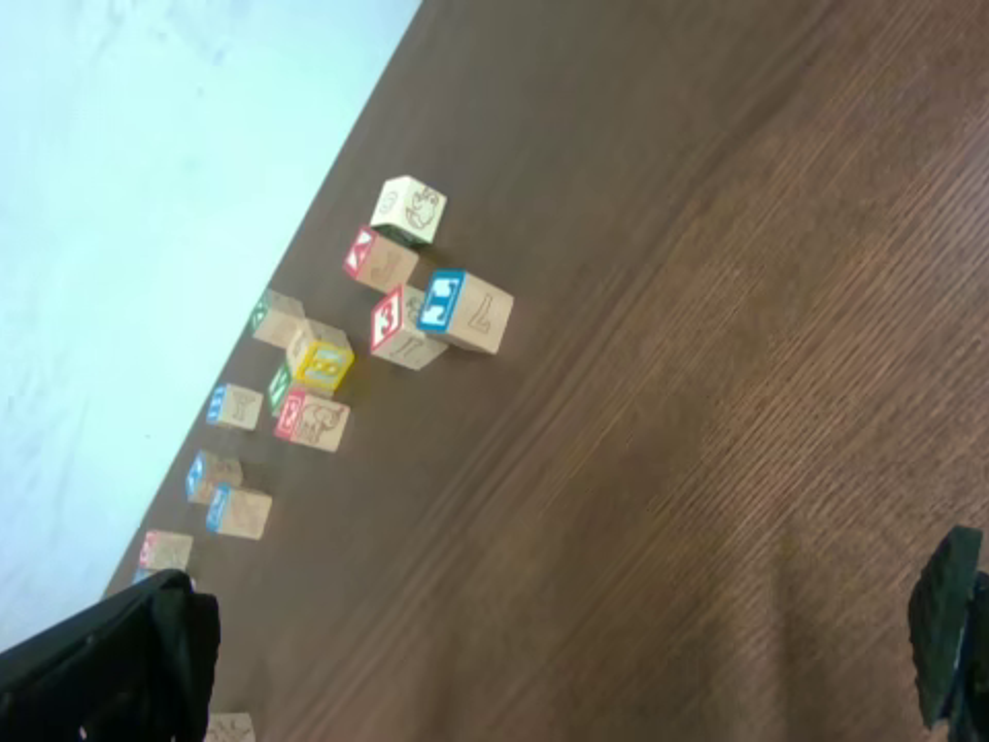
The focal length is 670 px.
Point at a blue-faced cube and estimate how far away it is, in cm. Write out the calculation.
Pixel: (464, 308)
Opposite edges: (424, 296), (506, 323)
Apparent size = √((506 − 424)² + (323 − 296)²) = 86 px
True size ≈ 4.2 cm
Distance = focal length × true size ÷ apparent size = 670 × 4.2 ÷ 86 = 32.7 cm
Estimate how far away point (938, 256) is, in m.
0.18
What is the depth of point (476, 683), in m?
0.26
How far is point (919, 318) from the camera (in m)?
0.18
